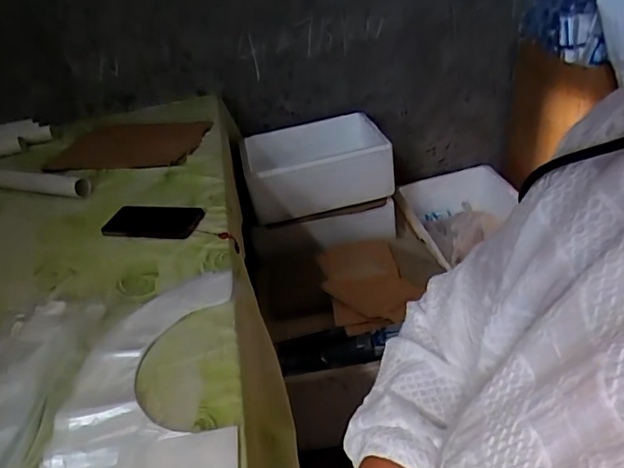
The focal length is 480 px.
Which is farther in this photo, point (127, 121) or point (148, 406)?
point (127, 121)

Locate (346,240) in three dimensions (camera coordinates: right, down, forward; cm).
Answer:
(10.2, 1.8, 139.9)

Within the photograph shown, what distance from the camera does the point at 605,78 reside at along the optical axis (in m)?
1.23

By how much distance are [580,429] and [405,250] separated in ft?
3.36

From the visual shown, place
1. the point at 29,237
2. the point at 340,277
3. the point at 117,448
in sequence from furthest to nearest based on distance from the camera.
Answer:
the point at 340,277, the point at 29,237, the point at 117,448

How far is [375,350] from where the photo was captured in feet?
3.66

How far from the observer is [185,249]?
0.77 meters

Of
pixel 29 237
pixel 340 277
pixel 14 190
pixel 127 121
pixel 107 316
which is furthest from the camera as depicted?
pixel 127 121

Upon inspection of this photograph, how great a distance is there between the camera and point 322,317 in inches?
43.07

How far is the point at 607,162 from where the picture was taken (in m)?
0.23

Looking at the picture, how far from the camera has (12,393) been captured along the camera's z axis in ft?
1.71

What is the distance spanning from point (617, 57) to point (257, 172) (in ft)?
2.97

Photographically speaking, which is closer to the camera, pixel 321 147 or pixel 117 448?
pixel 117 448

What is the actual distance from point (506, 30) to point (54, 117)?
1347mm

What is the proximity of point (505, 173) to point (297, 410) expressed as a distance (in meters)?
1.13

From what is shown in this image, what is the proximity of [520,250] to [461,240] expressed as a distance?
1.18 metres

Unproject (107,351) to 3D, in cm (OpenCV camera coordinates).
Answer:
(-25.2, 14.4, 59.0)

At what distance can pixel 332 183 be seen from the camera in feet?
4.16

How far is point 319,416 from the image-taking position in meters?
1.09

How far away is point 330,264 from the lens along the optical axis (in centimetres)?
116.3

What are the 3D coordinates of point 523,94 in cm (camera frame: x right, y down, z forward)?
(66.8, -44.0, 151.5)

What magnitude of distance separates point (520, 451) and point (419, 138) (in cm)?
152.3
